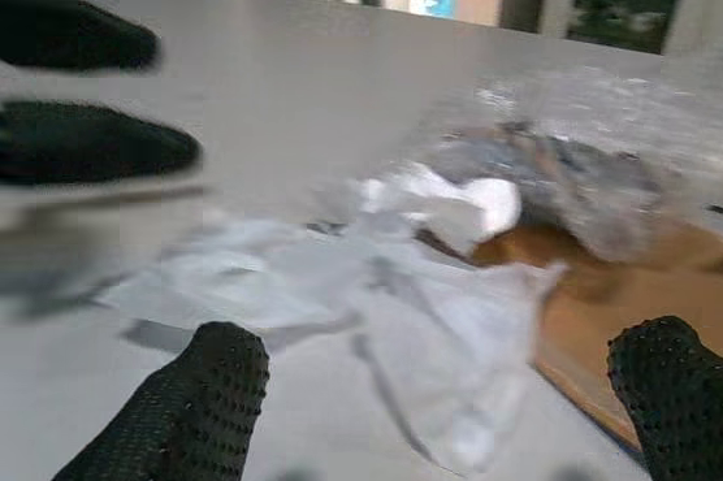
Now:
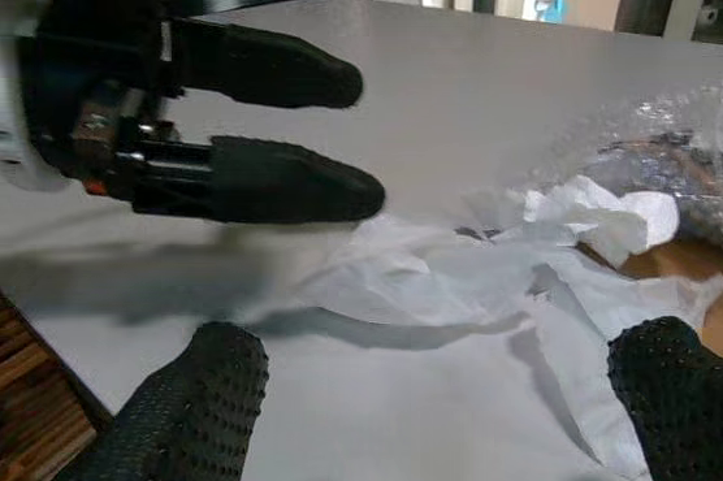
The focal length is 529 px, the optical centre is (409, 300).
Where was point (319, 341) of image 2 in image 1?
[134, 354]
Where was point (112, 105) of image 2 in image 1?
out of view
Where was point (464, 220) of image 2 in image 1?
[314, 213]
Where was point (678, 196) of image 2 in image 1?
[520, 183]
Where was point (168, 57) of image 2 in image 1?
out of view
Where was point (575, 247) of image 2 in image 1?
[416, 237]
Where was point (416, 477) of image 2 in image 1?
out of view
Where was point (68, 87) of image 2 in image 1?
out of view
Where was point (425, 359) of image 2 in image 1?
hidden
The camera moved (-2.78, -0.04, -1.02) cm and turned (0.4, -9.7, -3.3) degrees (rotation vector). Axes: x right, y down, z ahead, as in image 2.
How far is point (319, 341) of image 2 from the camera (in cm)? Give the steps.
In image 1: (134, 354)
Lens distortion: small
With the camera's turn undone = (134, 354) rotated by (-0.4, 9.7, 3.3) degrees = (237, 342)
Parallax in x = 237 - 319 = -82 px
Pixels from centre = 237 - 409 = -172 px
Depth = (focal length * move right - pixels from centre * move ahead) / parallax = (529 * (-2.78) - (-172) * (-1.02)) / (-82) = (-1470.62 - 175.44) / (-82) = -1646.06 / (-82) = 20.1 cm
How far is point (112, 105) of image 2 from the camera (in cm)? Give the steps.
In image 1: out of view, so can't triangulate
Estimated depth ≈ 14.9 cm
